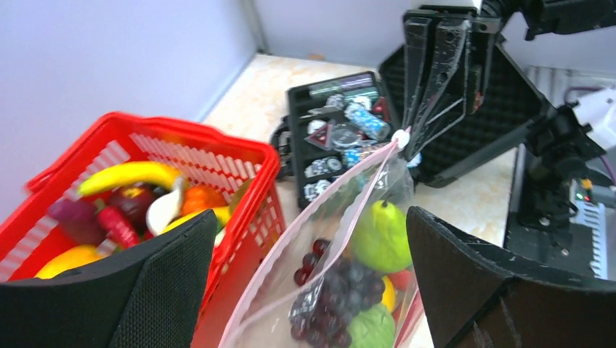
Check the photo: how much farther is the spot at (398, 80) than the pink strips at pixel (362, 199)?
My estimate is 0.408 metres.

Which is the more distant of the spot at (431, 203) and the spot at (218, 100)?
The spot at (218, 100) is the farther one.

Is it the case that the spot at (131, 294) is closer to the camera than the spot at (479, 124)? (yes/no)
Yes

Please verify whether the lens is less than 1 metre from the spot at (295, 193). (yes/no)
Yes

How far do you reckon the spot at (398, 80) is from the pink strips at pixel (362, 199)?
My estimate is 0.487 metres.

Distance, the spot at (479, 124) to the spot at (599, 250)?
It comes to 0.257 metres.

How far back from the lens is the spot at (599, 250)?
Close to 0.468 metres.

